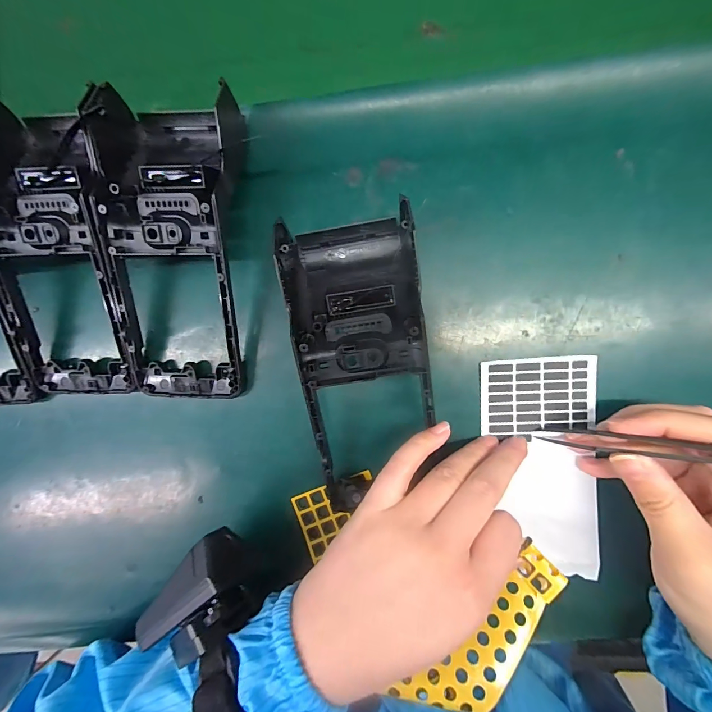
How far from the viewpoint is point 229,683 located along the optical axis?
0.563 feet

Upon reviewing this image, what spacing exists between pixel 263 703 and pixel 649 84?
390mm

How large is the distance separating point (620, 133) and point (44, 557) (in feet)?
1.575

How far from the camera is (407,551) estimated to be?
170mm

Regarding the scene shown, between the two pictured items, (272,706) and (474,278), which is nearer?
(272,706)

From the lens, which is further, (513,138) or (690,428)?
(513,138)

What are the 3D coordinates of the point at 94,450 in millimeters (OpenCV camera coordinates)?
(-188, 68, 253)

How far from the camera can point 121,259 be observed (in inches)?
8.26

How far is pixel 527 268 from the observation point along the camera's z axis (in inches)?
8.69

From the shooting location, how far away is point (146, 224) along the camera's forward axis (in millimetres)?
200

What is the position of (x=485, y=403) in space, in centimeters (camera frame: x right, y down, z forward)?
(8.3, 3.0, 22.5)

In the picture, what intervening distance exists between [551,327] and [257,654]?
242mm

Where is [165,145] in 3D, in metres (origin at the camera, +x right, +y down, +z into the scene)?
(-0.126, -0.140, 0.233)

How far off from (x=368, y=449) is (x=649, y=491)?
0.151 metres

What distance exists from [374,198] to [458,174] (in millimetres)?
54

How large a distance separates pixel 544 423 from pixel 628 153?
0.171 meters

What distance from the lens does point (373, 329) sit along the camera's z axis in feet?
0.659

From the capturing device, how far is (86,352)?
0.864 feet

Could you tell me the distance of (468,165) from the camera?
8.65 inches

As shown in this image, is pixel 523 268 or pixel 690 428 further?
pixel 523 268

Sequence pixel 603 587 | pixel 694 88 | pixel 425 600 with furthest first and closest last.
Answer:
pixel 603 587, pixel 694 88, pixel 425 600

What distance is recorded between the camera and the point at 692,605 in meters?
0.167

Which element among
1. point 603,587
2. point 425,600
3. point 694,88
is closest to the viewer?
point 425,600
